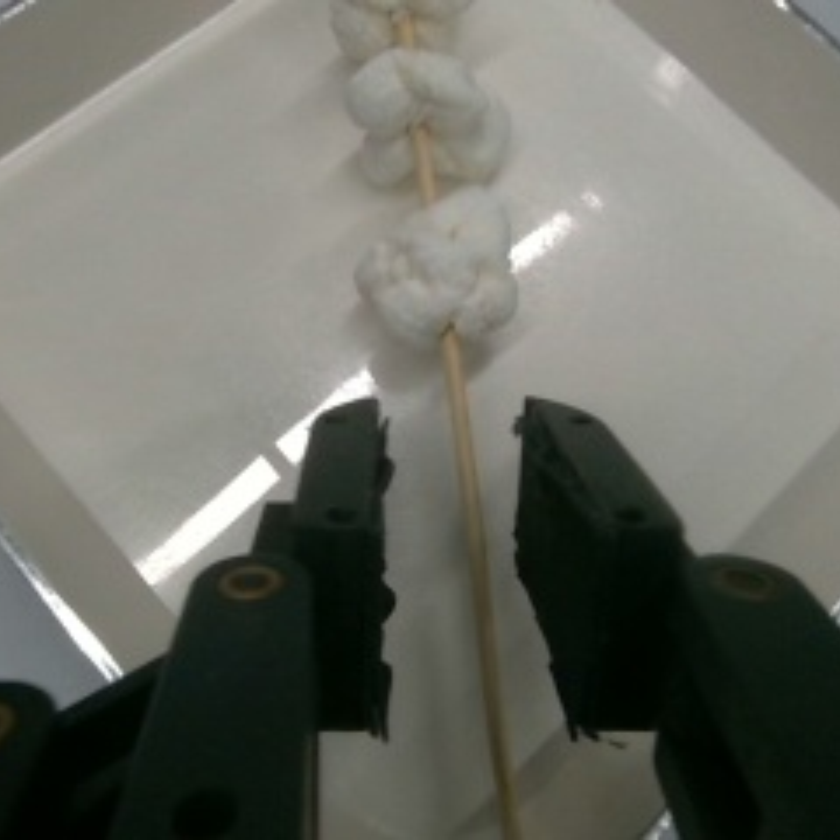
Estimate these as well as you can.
If I push the shallow white tray at pixel (96, 211) from its right side, will it move toward the centre or away from the centre of the photo?
Answer: Away from the centre
Should a planner that only sees the right half of the picture be able to grasp the shallow white tray at pixel (96, 211)?
Answer: No
